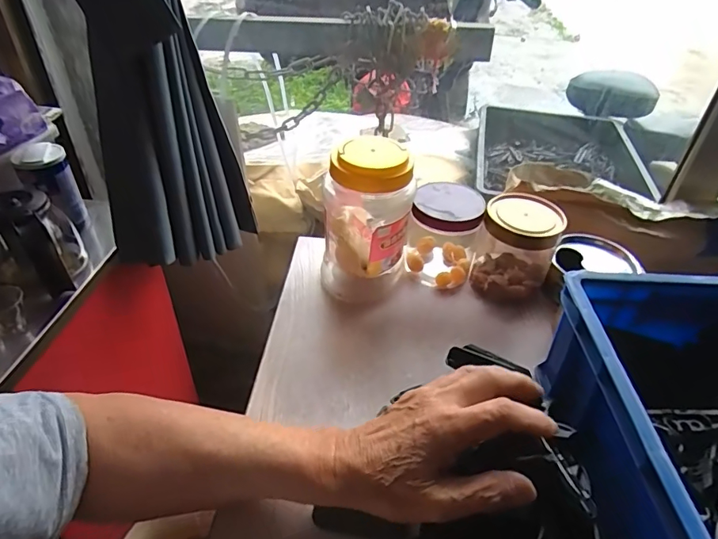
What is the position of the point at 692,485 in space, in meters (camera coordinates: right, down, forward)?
(0.253, 0.164, 0.362)

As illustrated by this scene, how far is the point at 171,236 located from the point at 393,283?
0.37 metres

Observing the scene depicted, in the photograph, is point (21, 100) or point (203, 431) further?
point (21, 100)

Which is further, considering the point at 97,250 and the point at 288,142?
the point at 288,142

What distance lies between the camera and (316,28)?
84.1 centimetres

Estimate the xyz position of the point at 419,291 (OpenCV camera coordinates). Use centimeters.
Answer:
(7.5, 2.7, 59.1)

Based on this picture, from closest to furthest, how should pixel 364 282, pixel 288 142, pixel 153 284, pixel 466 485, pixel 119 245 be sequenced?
pixel 466 485, pixel 364 282, pixel 119 245, pixel 153 284, pixel 288 142

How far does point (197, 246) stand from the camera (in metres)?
0.79

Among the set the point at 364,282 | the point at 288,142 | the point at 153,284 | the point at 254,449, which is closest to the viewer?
the point at 254,449

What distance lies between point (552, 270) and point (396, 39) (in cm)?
52.2

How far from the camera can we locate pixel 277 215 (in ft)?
3.88

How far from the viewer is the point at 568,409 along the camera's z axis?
41.0cm

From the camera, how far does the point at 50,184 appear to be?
0.66 m

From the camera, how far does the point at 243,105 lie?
220.4cm

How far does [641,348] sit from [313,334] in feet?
1.23

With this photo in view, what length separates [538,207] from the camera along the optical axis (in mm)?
542

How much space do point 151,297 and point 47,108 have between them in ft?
1.04

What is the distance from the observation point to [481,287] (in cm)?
57.7

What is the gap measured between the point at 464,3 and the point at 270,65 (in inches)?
32.24

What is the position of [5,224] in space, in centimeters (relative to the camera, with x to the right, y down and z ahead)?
(-42.3, -5.4, 57.3)

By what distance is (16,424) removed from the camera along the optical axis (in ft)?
0.95

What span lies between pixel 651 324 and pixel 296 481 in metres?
0.34

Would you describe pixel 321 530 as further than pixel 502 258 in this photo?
No
